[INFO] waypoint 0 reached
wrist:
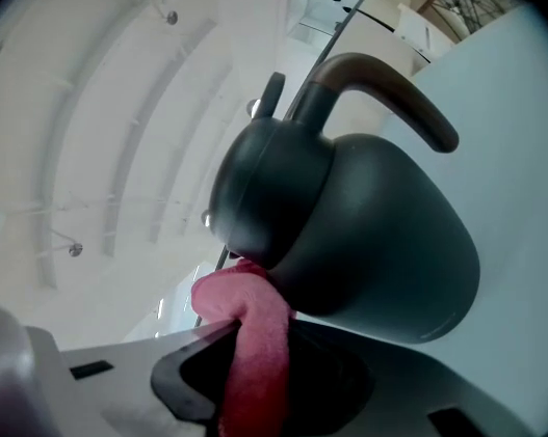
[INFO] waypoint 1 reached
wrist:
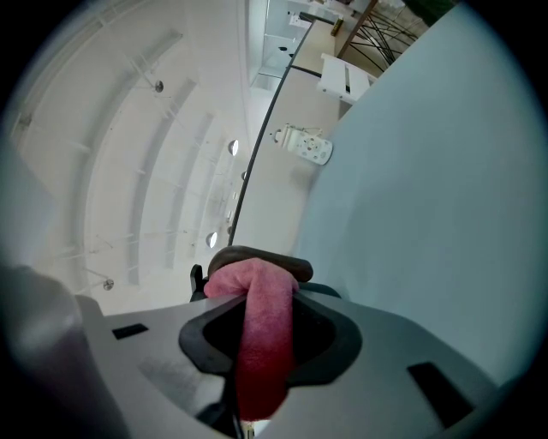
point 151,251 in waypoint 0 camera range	11.5 ft
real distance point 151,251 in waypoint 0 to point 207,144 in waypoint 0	11.5 ft
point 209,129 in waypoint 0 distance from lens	13.5 ft
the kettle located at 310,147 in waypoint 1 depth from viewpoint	1.1 ft
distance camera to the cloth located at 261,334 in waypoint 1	0.2 ft
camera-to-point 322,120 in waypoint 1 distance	1.6 ft
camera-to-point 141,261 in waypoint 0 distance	9.8 ft
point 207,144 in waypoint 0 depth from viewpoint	14.2 ft
